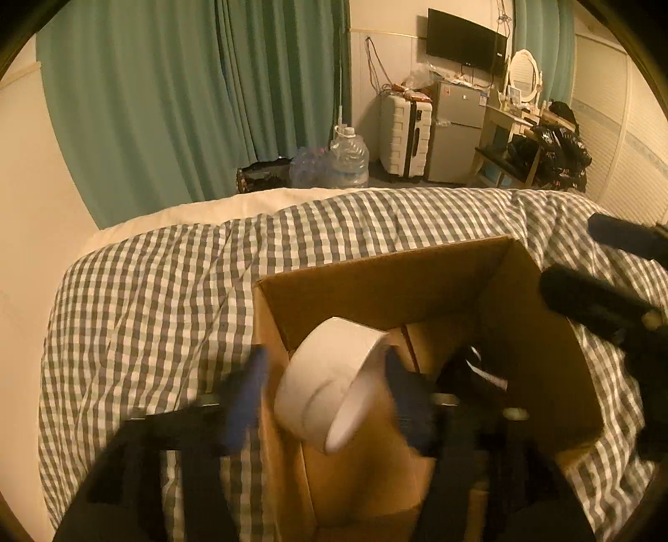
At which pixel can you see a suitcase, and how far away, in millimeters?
(406, 134), 1422 millimeters

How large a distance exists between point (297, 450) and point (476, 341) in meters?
0.206

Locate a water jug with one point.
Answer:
(349, 161)

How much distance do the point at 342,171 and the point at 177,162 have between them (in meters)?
0.921

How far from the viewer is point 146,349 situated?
0.732ft

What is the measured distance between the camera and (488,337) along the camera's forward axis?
0.750 feet

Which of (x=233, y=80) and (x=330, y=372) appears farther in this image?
(x=233, y=80)

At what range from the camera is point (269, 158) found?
6.443 ft

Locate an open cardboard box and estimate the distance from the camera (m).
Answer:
(375, 278), 0.181 m

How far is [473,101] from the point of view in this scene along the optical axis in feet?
3.961

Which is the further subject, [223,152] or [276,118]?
[276,118]

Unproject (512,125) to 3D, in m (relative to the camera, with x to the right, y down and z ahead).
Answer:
(1.364, -1.172, 1.213)

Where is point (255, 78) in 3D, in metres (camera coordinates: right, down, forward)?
(-0.526, -1.576, 1.419)

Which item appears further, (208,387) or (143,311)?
(143,311)

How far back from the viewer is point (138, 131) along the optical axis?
25.01 inches

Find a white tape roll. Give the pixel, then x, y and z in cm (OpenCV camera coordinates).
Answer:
[334, 379], at (0.4, 4.0, 10.5)

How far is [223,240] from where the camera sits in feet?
1.097

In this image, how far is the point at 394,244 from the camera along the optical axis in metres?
0.304

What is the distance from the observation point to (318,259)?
11.31 inches

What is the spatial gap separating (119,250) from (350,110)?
1983mm

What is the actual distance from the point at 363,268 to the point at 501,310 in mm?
156
